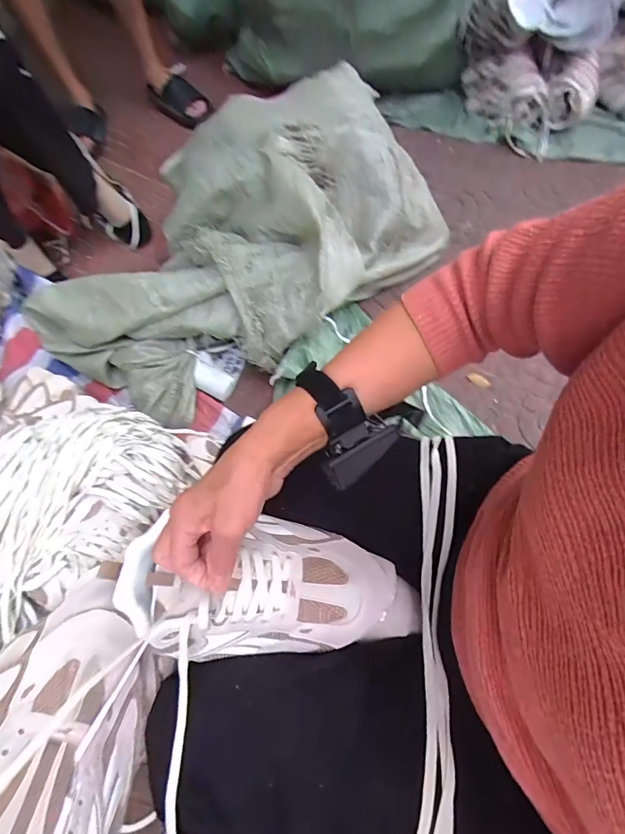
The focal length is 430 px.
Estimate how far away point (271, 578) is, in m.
0.378
